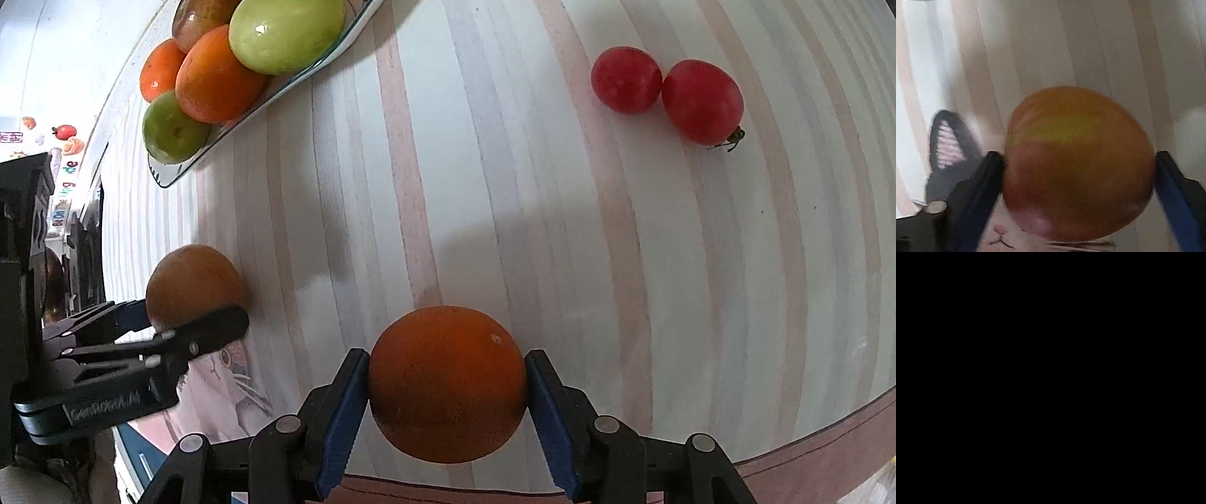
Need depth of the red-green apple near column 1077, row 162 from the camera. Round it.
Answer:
9cm
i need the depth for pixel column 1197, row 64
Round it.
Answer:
13cm
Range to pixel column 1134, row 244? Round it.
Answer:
16cm
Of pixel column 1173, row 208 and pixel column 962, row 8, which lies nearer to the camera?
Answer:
pixel column 1173, row 208
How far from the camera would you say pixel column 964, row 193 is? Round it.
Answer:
9cm
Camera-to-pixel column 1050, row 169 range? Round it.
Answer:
9cm
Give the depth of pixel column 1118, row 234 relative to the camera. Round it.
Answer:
16cm
